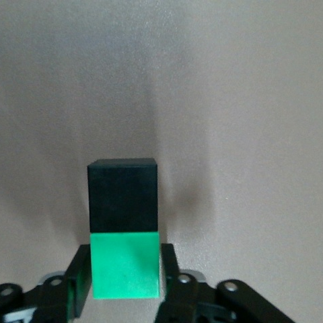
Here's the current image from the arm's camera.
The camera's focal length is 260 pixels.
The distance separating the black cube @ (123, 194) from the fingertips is 6 centimeters.
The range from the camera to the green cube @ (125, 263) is 13 centimeters.
